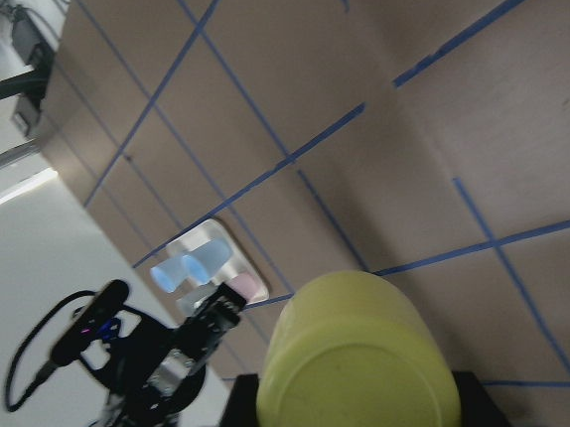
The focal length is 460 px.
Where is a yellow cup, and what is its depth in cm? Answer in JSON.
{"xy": [358, 389], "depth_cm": 13.2}
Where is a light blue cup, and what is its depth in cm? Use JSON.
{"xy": [204, 262], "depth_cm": 96.5}
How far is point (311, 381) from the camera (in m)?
0.13
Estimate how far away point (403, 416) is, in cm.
13.1
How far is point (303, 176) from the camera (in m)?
0.75
